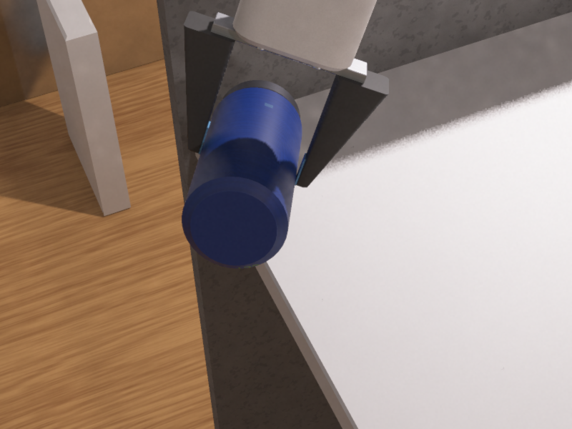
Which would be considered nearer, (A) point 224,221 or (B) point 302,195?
(A) point 224,221

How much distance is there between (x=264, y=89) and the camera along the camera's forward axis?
715mm

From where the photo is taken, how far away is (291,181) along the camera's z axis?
2.141 feet

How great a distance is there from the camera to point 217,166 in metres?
0.626

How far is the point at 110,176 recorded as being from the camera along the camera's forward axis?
5.276 ft

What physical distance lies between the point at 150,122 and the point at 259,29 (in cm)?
120.8

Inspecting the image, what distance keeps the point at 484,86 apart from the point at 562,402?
0.303 metres

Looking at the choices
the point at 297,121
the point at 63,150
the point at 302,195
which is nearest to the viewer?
the point at 297,121

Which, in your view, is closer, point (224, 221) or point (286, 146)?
point (224, 221)

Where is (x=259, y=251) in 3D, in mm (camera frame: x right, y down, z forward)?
(-15, 21, 628)

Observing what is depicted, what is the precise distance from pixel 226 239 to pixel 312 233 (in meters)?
0.190

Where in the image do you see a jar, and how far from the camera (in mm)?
(245, 177), 612 mm

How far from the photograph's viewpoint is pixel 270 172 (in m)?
0.629

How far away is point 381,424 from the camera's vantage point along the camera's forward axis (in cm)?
70.2

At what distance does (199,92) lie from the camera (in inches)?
25.64

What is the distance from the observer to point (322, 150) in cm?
66.6

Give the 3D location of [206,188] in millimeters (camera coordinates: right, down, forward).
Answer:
(-45, -15, 614)

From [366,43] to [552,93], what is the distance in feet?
0.524
